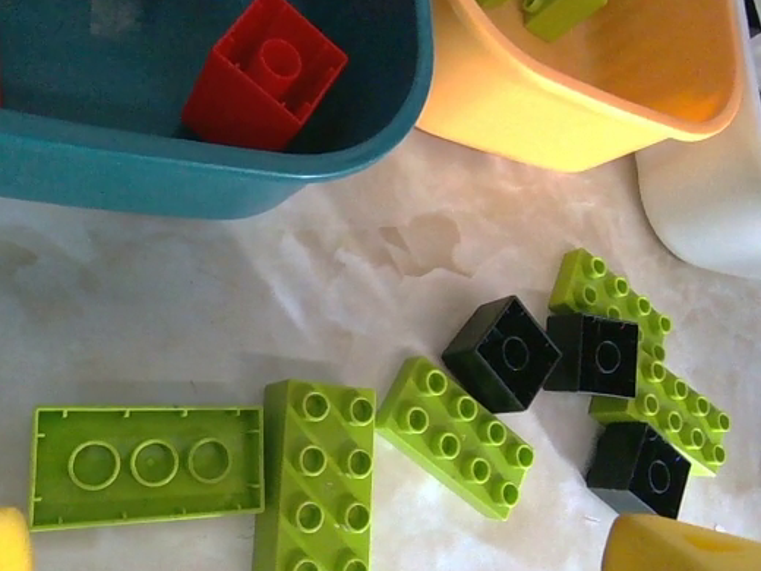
Prompt: If the lime brick @ (313, 527)'s image x-coordinate (increasing rightward) were mistakenly reported using the green brick @ (109, 464)'s, would the value be too large or too small?
Response: Too small

Prompt: If the lime brick @ (313, 527)'s image x-coordinate (increasing rightward) were mistakenly reported using the green brick @ (109, 464)'s, would the value be too large or too small?
Response: Too small

